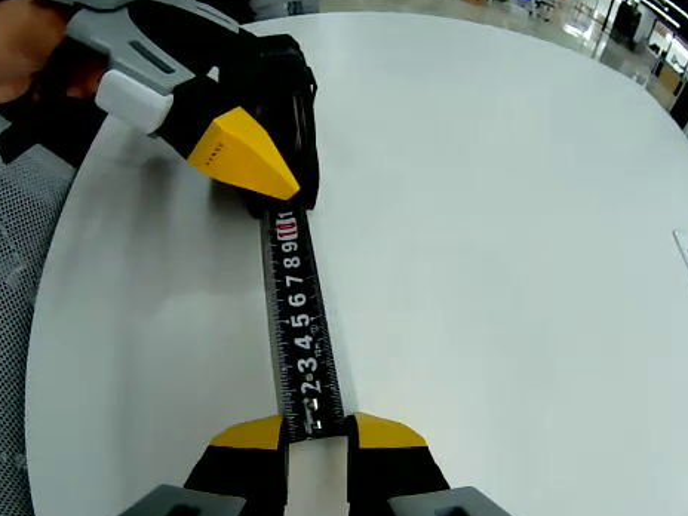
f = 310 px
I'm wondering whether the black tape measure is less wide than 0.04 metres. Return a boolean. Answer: True
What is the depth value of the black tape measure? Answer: 0.104 metres.
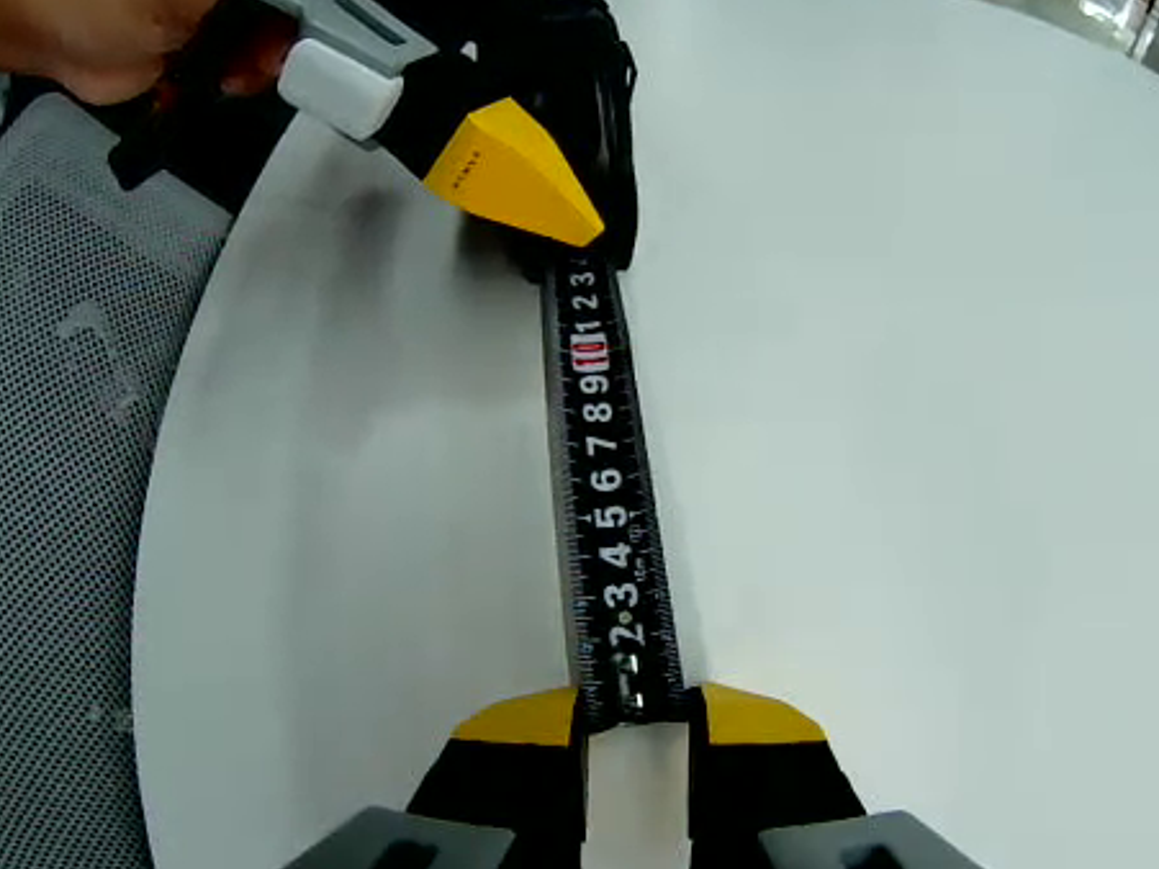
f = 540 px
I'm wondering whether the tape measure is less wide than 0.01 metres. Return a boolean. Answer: False
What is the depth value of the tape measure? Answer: 0.107 metres.
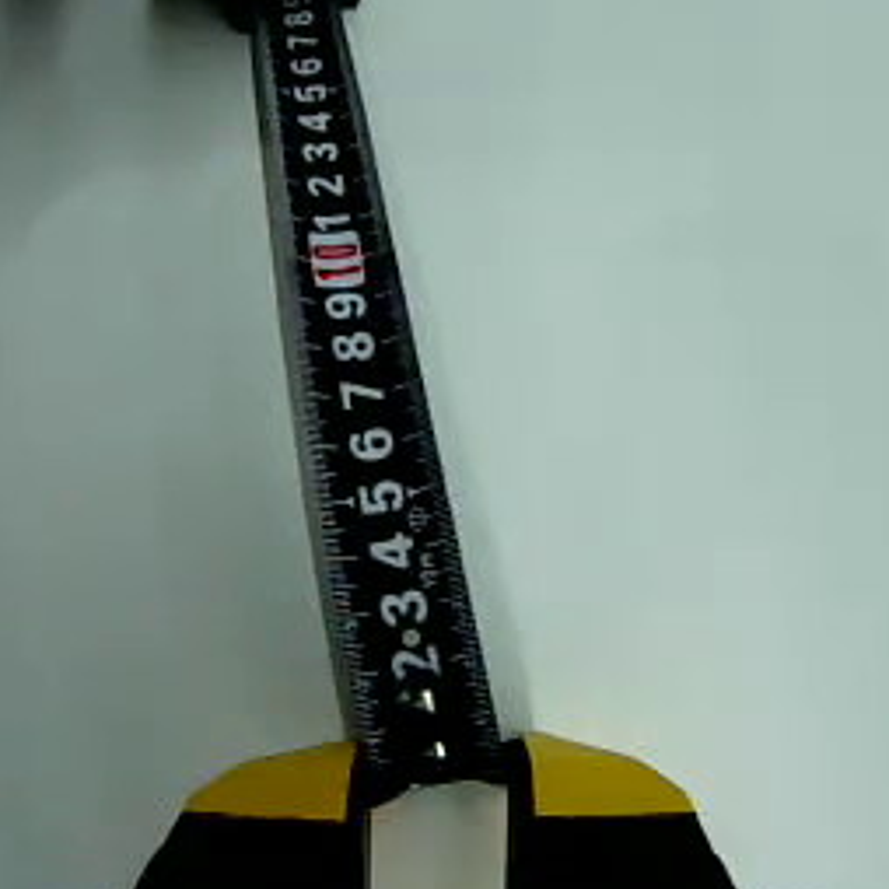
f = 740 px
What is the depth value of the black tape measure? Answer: 0.114 metres.
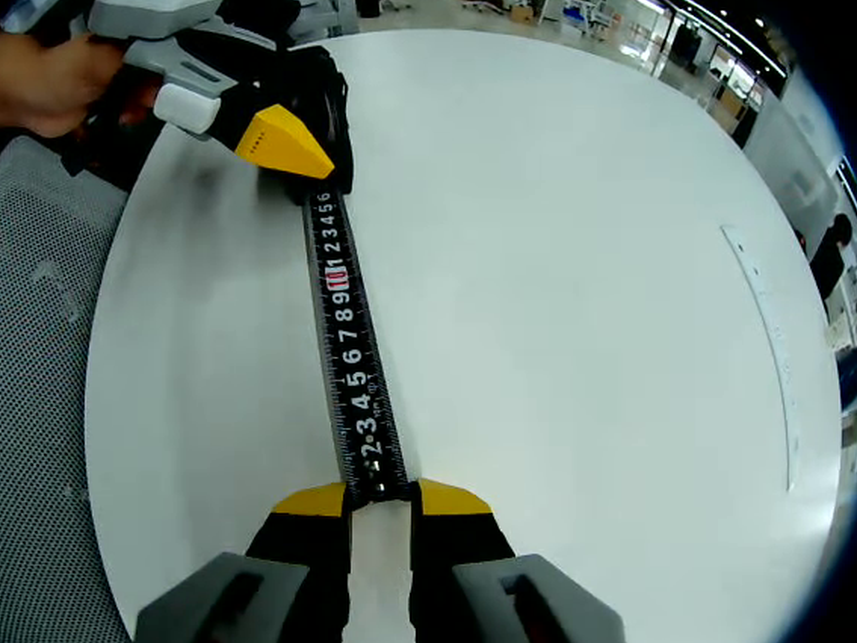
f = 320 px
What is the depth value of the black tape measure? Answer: 0.112 metres.
